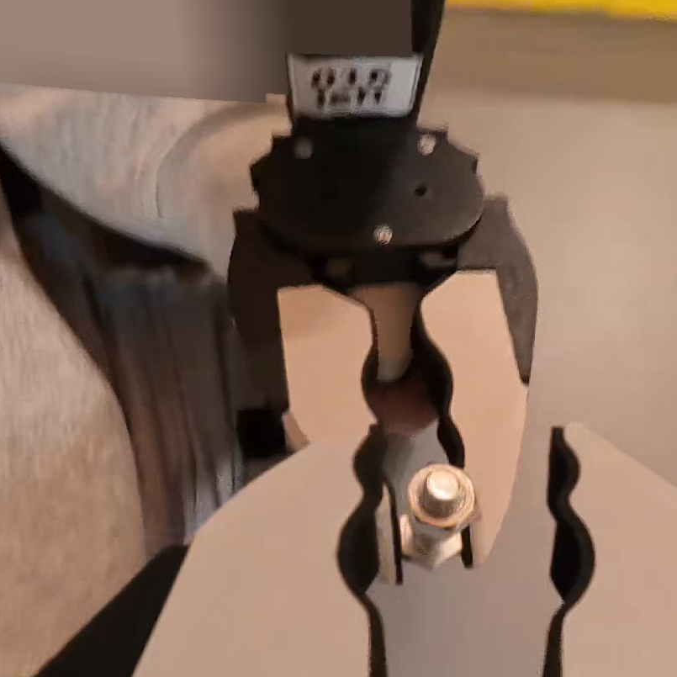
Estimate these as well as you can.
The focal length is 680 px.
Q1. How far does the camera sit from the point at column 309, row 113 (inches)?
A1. The camera is separated from the point at column 309, row 113 by 9.7 in.

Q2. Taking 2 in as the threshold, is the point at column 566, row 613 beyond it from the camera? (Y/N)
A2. Y

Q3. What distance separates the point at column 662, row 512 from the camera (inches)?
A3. The depth of the point at column 662, row 512 is 3.6 in.

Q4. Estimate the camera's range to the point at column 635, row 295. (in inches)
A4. The point at column 635, row 295 appears at a camera distance of 14.4 in.

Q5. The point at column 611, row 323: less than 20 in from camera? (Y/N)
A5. Y

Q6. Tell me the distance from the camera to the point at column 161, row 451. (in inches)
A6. The depth of the point at column 161, row 451 is 15.7 in.

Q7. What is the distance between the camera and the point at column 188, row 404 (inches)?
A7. In camera coordinates, the point at column 188, row 404 has a depth of 16.8 in.

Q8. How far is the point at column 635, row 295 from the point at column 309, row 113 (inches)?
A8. distance from the point at column 635, row 295 to the point at column 309, row 113 is roughly 8.4 in

